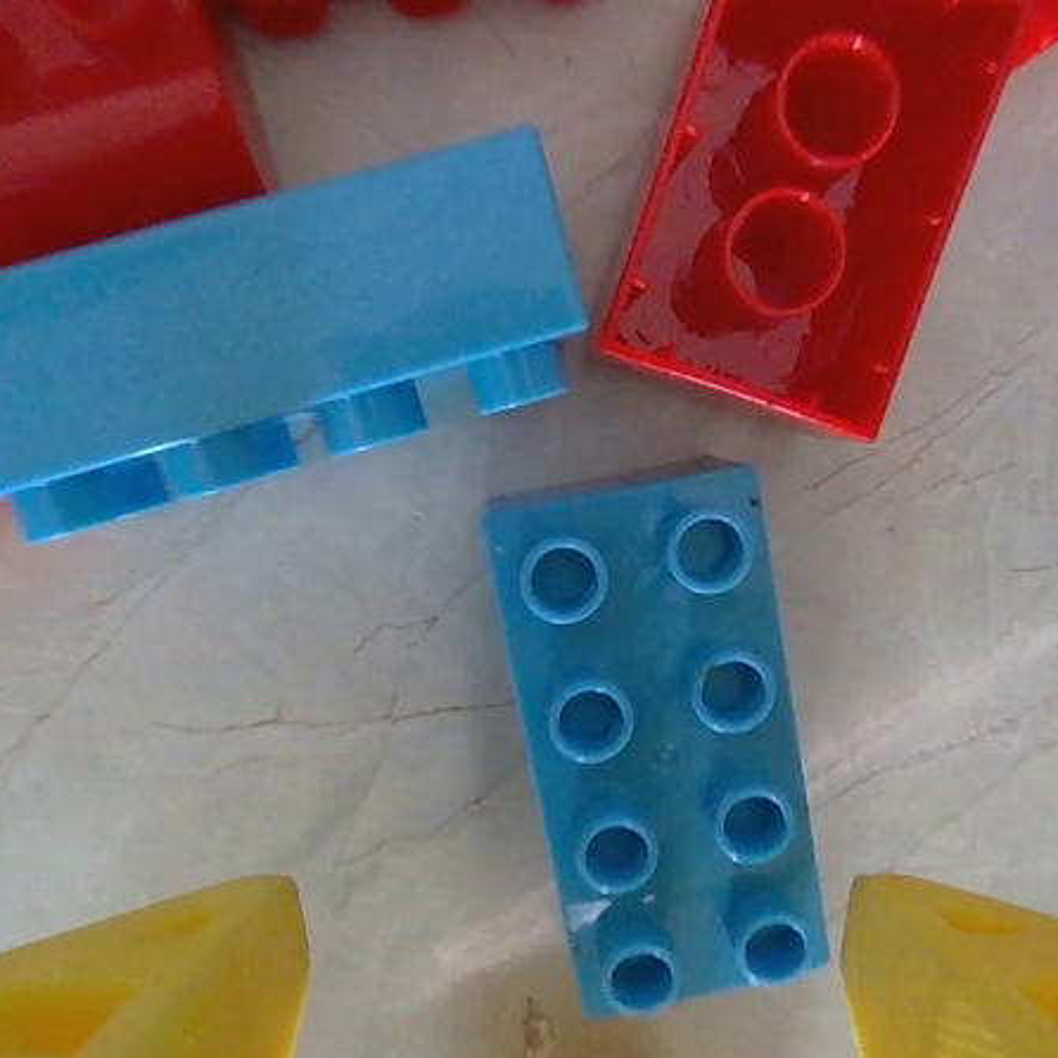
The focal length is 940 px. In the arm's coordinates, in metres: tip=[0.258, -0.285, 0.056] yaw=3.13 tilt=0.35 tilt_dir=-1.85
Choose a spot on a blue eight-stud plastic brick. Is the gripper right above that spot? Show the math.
Blue eight-stud plastic brick: at (658, 736)
Spot straight below the gripper: (562, 865)
Offset right in the picture: about 0.012 m
Offset up in the picture: about 0.015 m
Picture right, in the arm's axes = (cos(yaw), sin(yaw)) = (cos(3.13), sin(3.13)) = (-1.000, 0.012)
Picture up, in the arm's axes = (-sin(yaw), cos(yaw)) = (-0.012, -1.000)
Move = offset right * picture right + offset up * picture up = 0.012 * (-1.000, 0.012) + 0.015 * (-0.012, -1.000) = (-0.012, -0.015) m
New position = tip + move = (0.258, -0.285) + (-0.012, -0.015) = (0.246, -0.300) m
Length of the move = sqrt((-0.012)^2 + (-0.015)^2) = 0.019 m
Lined up (within 0.02 m)? 0.019 < 0.02, so yes
